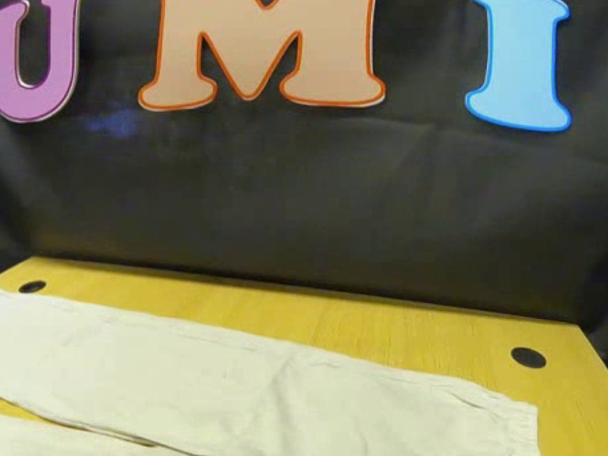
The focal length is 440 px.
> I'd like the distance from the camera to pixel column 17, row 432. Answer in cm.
Depth: 31.5 cm.
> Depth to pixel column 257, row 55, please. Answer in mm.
Close to 571 mm.
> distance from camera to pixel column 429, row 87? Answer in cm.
It's 57.7 cm away.
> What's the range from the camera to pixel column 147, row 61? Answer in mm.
About 576 mm.
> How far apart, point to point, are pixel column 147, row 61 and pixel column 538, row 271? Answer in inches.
My estimate is 28.0 in.
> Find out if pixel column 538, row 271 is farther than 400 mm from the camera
yes
